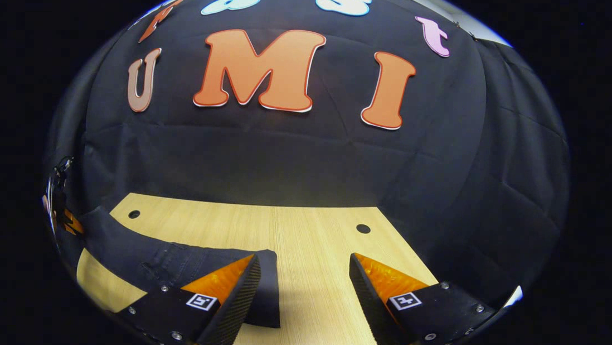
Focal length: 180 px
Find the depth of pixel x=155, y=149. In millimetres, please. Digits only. 463
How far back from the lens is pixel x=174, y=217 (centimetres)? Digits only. 46.2
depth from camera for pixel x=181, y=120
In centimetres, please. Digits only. 43.2
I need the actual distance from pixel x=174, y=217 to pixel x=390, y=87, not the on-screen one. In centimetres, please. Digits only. 83.5
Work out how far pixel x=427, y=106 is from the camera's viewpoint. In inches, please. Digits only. 18.9
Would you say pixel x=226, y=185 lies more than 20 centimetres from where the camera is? yes
